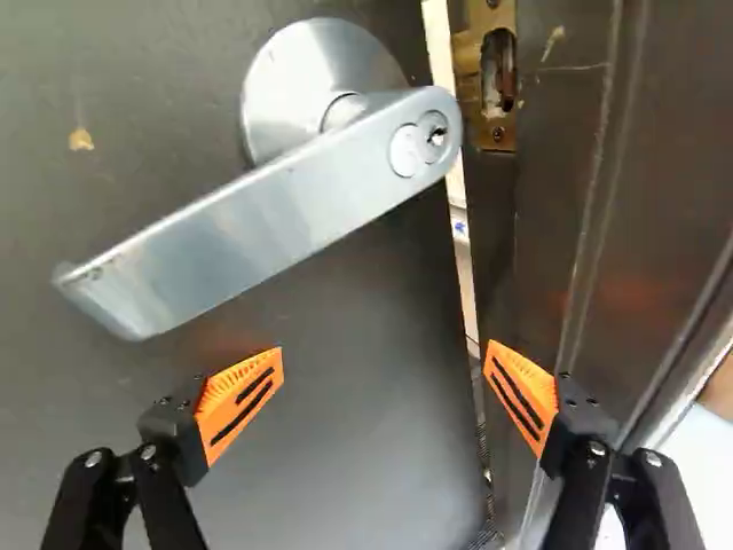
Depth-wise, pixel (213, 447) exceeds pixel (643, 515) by 2.8 centimetres.
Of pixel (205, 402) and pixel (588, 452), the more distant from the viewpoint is pixel (205, 402).
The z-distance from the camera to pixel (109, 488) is 9.0 centimetres.
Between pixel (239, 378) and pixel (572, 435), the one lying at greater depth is pixel (239, 378).
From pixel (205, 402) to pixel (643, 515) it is 17.6 centimetres.
